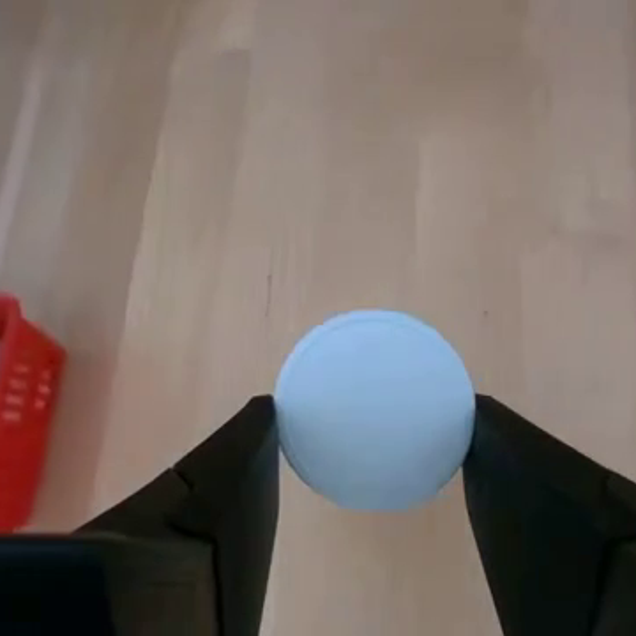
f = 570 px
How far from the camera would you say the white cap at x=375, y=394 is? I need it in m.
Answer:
0.098 meters.
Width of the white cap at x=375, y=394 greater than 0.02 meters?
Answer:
Yes.
